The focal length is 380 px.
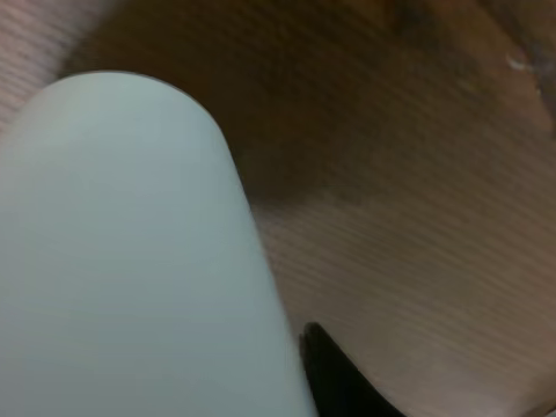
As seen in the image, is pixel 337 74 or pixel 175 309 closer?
pixel 175 309

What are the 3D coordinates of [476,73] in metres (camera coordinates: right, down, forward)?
(0.054, -0.037, 0.106)

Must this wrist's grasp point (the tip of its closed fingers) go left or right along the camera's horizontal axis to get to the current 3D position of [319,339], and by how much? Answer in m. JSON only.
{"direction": "right", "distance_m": 0.017}

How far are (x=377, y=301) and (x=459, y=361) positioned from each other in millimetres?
60

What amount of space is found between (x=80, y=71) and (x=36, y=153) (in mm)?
35

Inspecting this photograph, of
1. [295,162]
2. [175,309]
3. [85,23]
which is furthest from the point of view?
[295,162]

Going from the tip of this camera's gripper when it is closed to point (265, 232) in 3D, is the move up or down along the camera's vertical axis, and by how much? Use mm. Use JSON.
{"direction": "up", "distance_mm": 26}

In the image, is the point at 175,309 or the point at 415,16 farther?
the point at 415,16

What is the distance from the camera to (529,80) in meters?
0.107

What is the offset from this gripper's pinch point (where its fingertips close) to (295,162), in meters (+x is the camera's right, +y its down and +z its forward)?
(0.014, -0.048, 0.023)

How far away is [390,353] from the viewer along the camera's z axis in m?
0.174

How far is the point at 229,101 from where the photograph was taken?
0.106m

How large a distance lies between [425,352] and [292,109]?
0.426ft

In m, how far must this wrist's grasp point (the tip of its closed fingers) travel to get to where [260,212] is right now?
0.046

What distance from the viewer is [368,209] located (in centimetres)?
12.9

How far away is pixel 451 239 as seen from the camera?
0.451ft

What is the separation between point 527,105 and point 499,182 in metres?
0.025

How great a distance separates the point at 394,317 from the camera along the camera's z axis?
160mm

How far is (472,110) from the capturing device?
11.1 cm

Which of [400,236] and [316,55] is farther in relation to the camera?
[400,236]

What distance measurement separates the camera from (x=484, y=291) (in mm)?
153

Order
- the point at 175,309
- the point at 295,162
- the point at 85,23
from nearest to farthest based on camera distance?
the point at 175,309
the point at 85,23
the point at 295,162

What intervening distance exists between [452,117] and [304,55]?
4.7cm

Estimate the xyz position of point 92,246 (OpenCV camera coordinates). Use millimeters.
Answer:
(-30, 6, 58)

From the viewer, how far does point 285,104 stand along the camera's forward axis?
0.108m

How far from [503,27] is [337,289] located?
0.323 feet

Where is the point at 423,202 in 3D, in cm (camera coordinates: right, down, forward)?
(4.8, -0.2, 12.8)
